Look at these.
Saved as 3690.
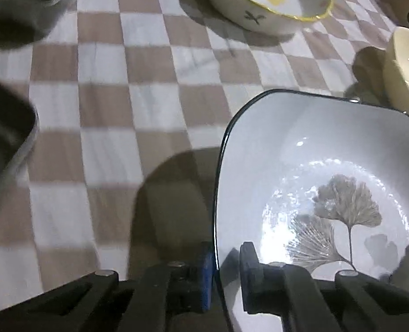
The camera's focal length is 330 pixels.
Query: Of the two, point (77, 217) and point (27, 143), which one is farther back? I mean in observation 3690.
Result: point (77, 217)
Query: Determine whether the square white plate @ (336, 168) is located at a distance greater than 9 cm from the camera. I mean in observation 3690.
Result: yes
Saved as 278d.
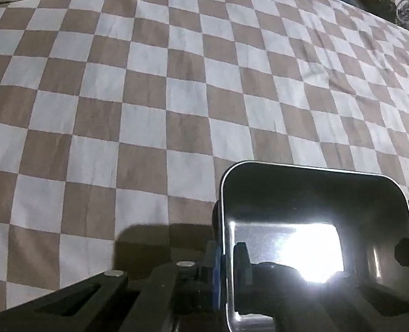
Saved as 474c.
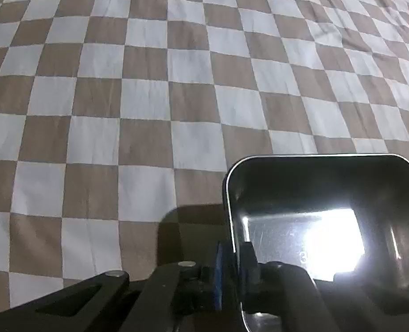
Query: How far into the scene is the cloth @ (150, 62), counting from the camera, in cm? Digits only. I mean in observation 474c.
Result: 27.7
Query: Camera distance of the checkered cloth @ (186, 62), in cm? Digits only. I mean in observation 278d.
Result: 32.4
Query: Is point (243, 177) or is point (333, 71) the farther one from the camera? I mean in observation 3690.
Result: point (333, 71)
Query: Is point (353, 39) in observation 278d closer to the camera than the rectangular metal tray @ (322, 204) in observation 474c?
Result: no
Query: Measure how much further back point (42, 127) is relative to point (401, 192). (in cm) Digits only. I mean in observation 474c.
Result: 3.4
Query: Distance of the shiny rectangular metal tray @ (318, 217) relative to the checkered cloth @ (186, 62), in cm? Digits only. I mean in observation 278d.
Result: 20.0
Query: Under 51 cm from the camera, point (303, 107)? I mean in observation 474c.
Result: yes
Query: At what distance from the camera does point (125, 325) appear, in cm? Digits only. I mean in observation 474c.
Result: 6.7
